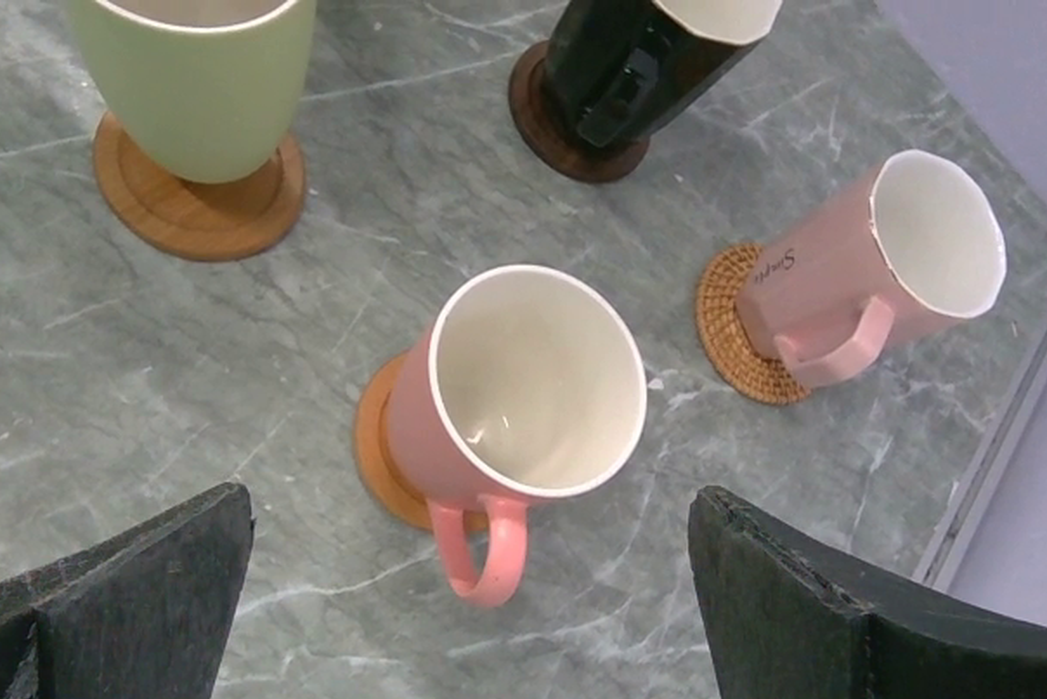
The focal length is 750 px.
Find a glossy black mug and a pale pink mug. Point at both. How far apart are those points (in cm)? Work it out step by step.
Glossy black mug: pixel (638, 56), depth ≈ 32.4 cm
Pale pink mug: pixel (884, 269), depth ≈ 32.2 cm
Gap across the image ≈ 14.0 cm
Depth gap = 32.4 − 32.2 = 0.2 cm
Total distance = √(gap across the image² + depth gap²) = √(14.0² + 0.2²) = 14.0 cm
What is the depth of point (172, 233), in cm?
32.4
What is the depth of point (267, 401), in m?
0.329
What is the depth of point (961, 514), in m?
0.488
